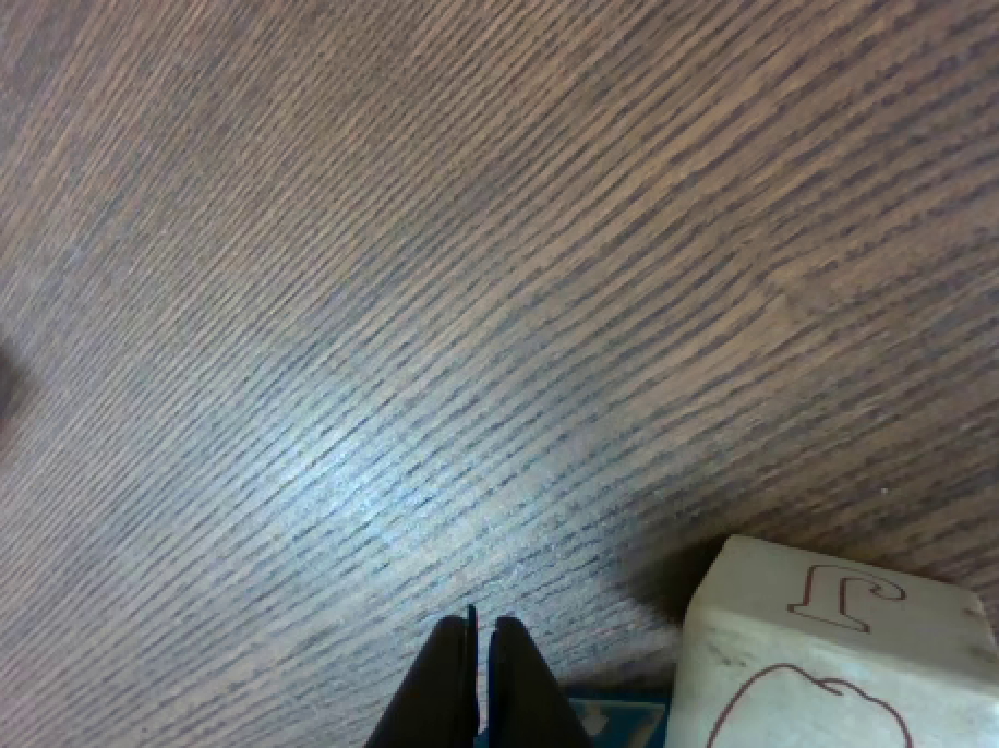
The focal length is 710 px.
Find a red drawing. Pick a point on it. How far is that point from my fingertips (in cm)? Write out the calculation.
Where the fingertips would meet: pixel (480, 650), depth: about 9.5 cm
Red drawing: pixel (781, 698), depth: about 7.3 cm
Ahead = object depth - fingertip depth = 7.3 - 9.5 = -2.2 cm
Right of the fingertips: about 3.1 cm
Down from the fingertips: about -0.3 cm
Straight-line distance = sqrt(ahead^2 + right^2 + down^2) = sqrt((-2.2)^2 + 3.1^2 + (-0.3)^2) = 3.8 cm
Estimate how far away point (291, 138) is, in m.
0.135
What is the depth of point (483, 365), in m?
0.120
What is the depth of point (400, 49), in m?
0.122
